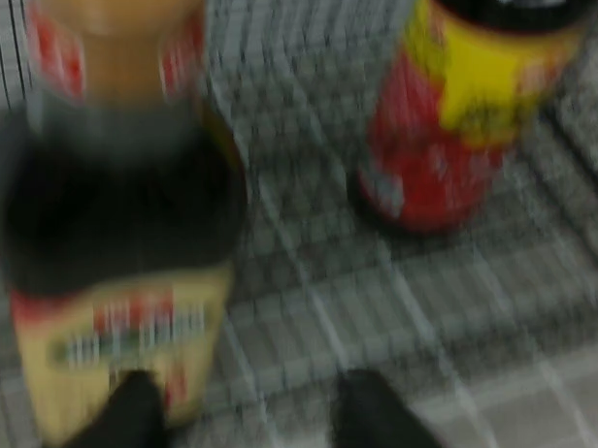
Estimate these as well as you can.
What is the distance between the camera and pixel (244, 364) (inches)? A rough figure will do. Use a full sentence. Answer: In this image, the depth of pixel (244, 364) is roughly 17 in.
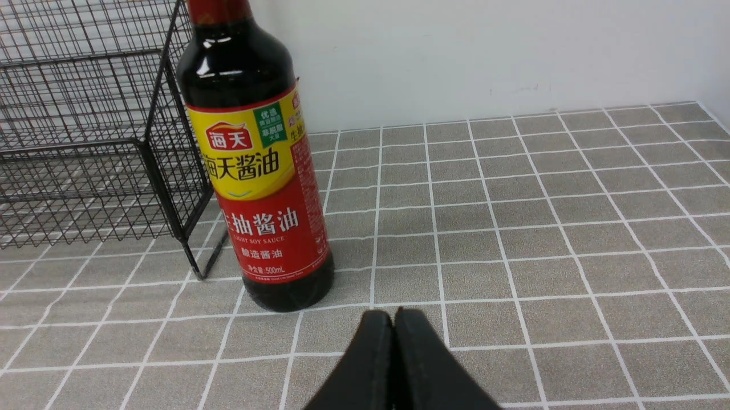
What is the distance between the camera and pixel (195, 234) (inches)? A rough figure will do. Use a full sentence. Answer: In this image, the depth of pixel (195, 234) is roughly 18 in.
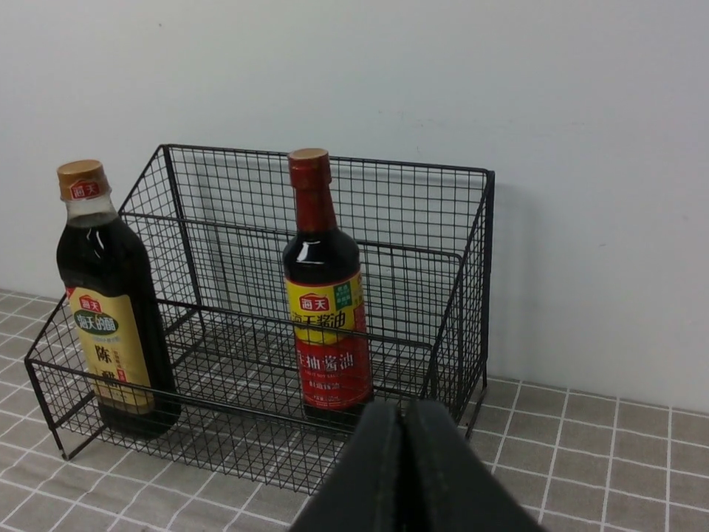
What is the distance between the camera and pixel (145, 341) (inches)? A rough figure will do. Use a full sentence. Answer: In this image, the depth of pixel (145, 341) is roughly 23 in.
